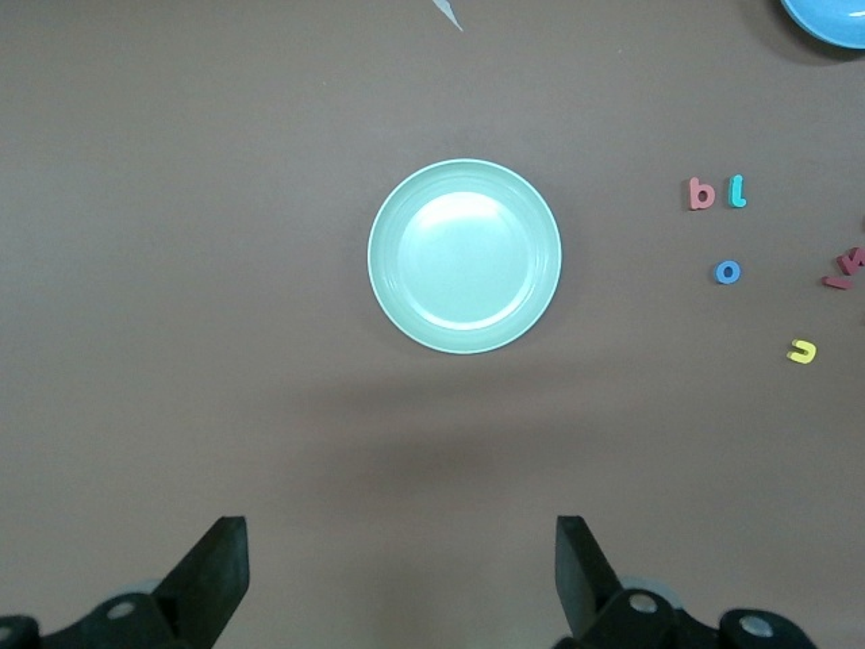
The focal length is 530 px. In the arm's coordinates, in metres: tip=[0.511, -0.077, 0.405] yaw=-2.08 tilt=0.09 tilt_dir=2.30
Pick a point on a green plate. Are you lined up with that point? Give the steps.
Green plate: pixel (464, 256)
Where the gripper would land: (439, 322)
Offset right in the image ≈ 0.028 m
Offset up in the image ≈ 0.068 m
Image right, in the arm's axes = (cos(yaw), sin(yaw)) = (cos(-2.08), sin(-2.08)) = (-0.487, -0.873)
Image up, in the arm's axes = (-sin(yaw), cos(yaw)) = (0.873, -0.487)
Move = offset right × image right + offset up × image up = 0.028 × (-0.487, -0.873) + 0.068 × (0.873, -0.487) = (0.046, -0.058) m
Goal = tip + move = (0.511, -0.077) + (0.046, -0.058) = (0.557, -0.135) m
Distance to move = √(0.046² + (-0.058)²) = 0.074 m
Lined up (within 0.02 m)? 0.074 ≥ 0.02, so no
